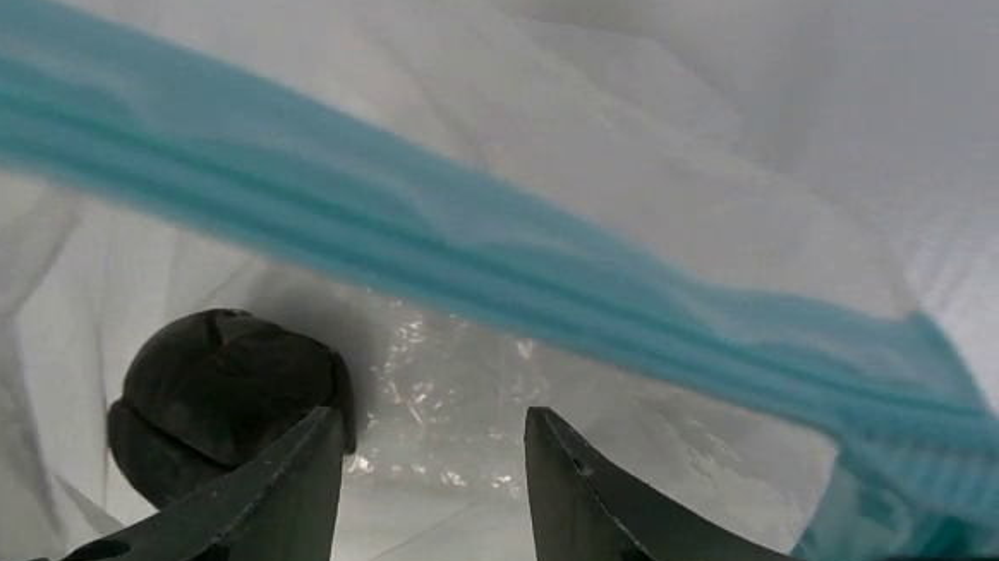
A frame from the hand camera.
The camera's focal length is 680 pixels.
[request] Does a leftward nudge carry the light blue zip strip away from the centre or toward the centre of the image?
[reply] away from the centre
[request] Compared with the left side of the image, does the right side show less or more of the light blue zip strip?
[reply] less
